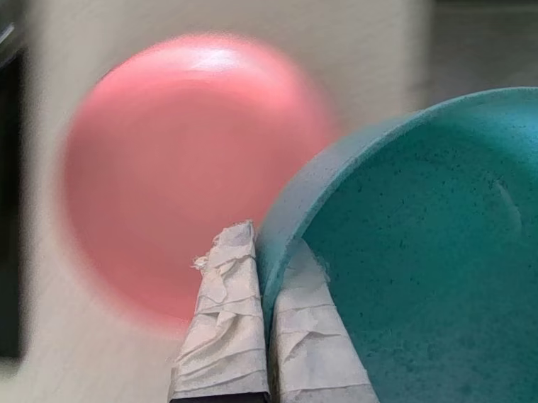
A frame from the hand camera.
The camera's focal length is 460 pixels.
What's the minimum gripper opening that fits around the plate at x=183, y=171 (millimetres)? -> About 198 millimetres.
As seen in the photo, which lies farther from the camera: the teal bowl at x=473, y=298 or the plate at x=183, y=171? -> The plate.
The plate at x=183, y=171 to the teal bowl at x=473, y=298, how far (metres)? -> About 0.215 metres.
